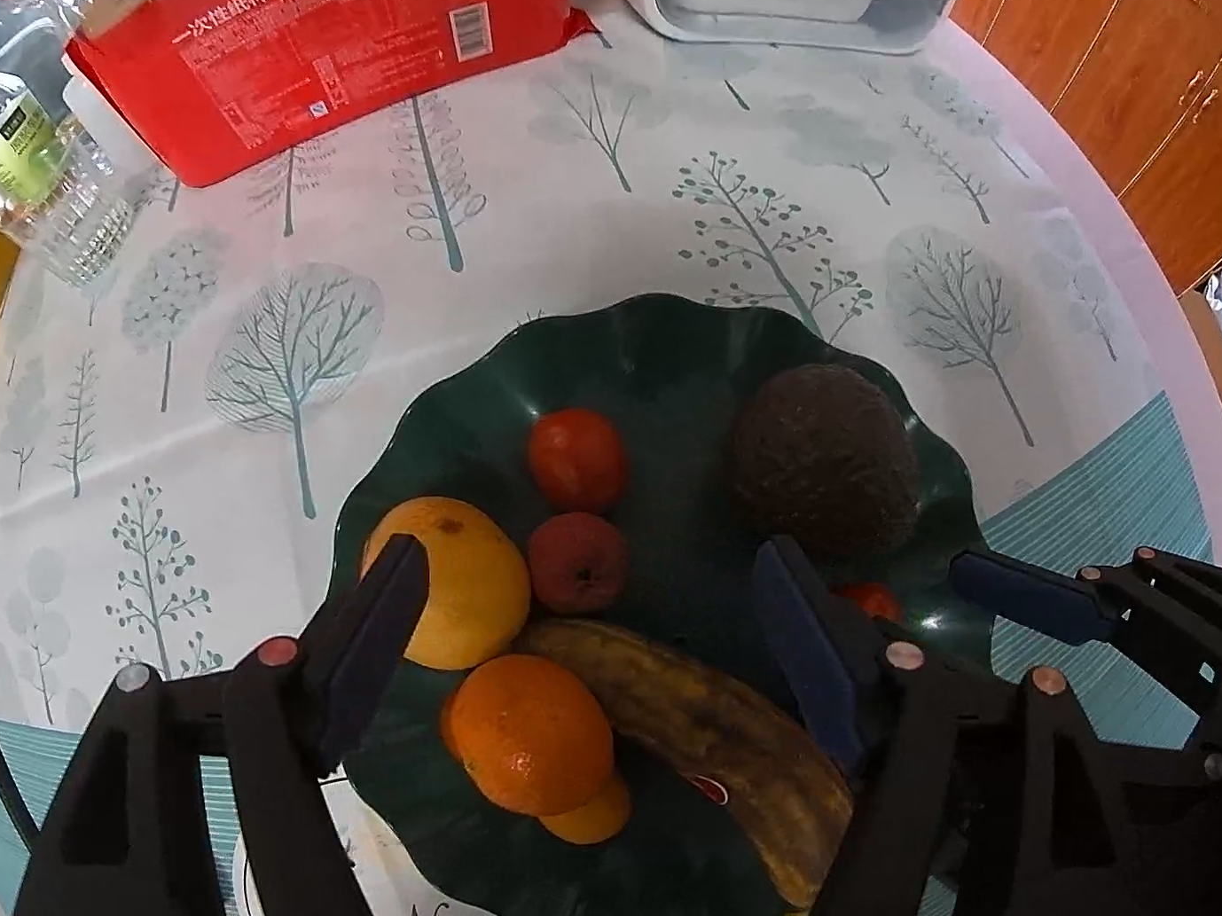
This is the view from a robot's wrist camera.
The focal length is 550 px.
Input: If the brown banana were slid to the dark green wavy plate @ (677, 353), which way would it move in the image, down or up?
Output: Up.
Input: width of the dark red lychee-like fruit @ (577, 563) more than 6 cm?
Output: No.
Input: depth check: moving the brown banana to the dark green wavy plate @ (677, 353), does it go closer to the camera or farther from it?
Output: Farther.
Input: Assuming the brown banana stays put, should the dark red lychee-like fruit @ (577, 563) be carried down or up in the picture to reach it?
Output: Down.
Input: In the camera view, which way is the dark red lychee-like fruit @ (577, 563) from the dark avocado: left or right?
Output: Left.
